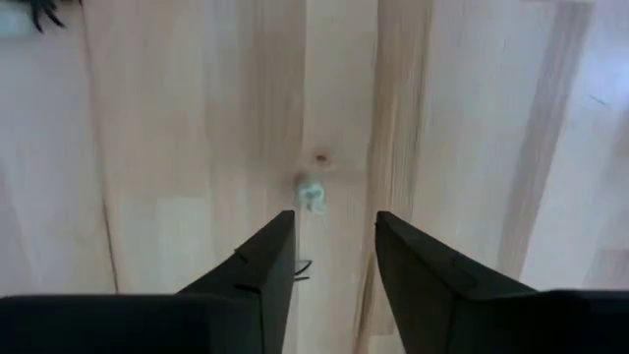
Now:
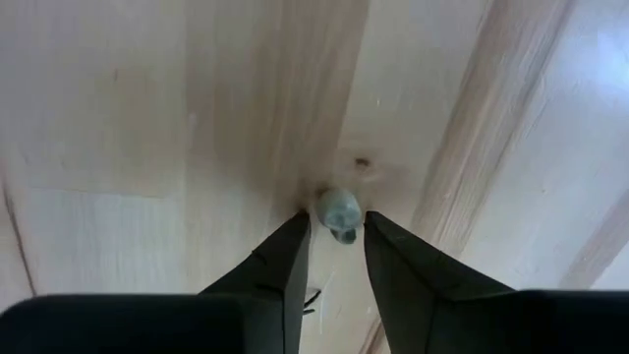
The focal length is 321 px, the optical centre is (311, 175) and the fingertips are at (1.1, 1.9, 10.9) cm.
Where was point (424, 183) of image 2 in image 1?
[366, 168]
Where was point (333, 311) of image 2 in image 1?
[325, 278]
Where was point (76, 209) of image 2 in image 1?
[144, 212]
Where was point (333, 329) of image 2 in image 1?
[328, 295]
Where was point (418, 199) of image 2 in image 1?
[365, 181]
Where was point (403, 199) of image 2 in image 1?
[354, 181]
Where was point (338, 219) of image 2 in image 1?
[308, 194]
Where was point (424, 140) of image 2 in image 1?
[359, 139]
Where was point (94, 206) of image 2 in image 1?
[155, 207]
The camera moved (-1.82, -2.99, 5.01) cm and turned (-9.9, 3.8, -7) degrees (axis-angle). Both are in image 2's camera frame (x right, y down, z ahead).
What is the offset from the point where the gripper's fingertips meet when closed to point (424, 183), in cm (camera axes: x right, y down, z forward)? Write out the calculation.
In image 1: (366, 168)
Lens distortion: small
Corrected for the turn = (366, 168) rotated by (9.9, -3.8, 7) degrees = (349, 118)
Parallax in x = 349 - 424 = -75 px
Pixels from centre = 349 - 311 = 38 px
Depth = (focal length * move right - pixels from centre * move ahead) / parallax = (321 * (-1.82) - 38 * 5.01) / (-75) = (-584.22 - 190.38) / (-75) = -774.6 / (-75) = 10.3 cm
Right of the camera = (x - centre x) * depth / focal length = (424 - 311) * 10.3 / 321 = 3.6 cm
Down from the camera = (y - centre y) * depth / focal length = (183 - 175) * 10.3 / 321 = 0.3 cm
Offset = (right, down, depth) - fingertips = (3.6, 0.3, 10.3) - (1.1, 1.9, 10.9) = (2.5, -1.6, -0.6) cm
Would the fingertips close on that exact spot? maybe
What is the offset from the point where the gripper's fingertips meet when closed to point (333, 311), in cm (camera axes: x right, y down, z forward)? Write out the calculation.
In image 1: (325, 278)
Lens distortion: small
Corrected for the turn = (325, 278) rotated by (9.9, -3.8, 7) degrees = (295, 219)
Parallax in y = 219 - 311 = -92 px
Pixels from centre = 219 - 175 = 44 px
Depth = (focal length * move down - pixels from centre * move ahead) / parallax = (321 * (-2.99) - 44 * 5.01) / (-92) = (-959.79 - 220.44) / (-92) = -1180.23 / (-92) = 12.8 cm
Right of the camera = (x - centre x) * depth / focal length = (333 - 311) * 12.8 / 321 = 0.9 cm
Down from the camera = (y - centre y) * depth / focal length = (311 - 175) * 12.8 / 321 = 5.4 cm
Offset = (right, down, depth) - fingertips = (0.9, 5.4, 12.8) - (1.1, 1.9, 10.9) = (-0.2, 3.5, 1.9) cm
Would the fingertips close on that exact spot? no
